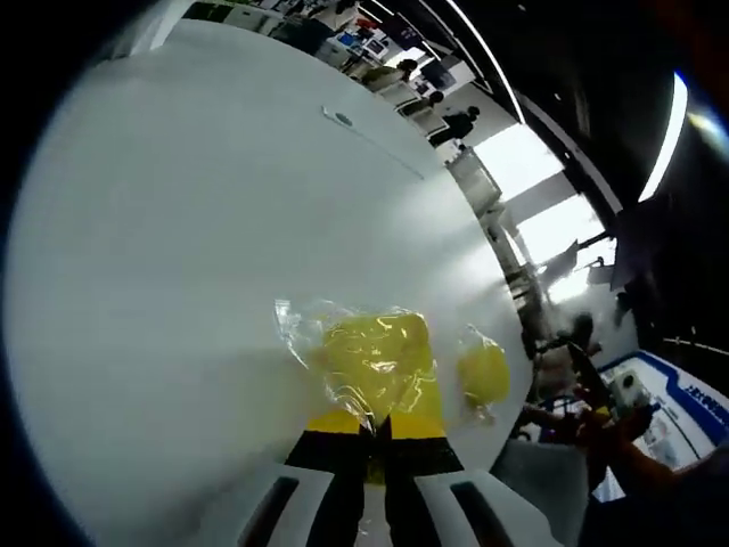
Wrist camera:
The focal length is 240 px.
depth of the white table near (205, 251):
0.110m
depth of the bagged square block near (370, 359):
0.105m
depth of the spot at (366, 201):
0.253m
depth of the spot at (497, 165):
3.450m
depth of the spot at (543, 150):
2.838m
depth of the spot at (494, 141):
3.403m
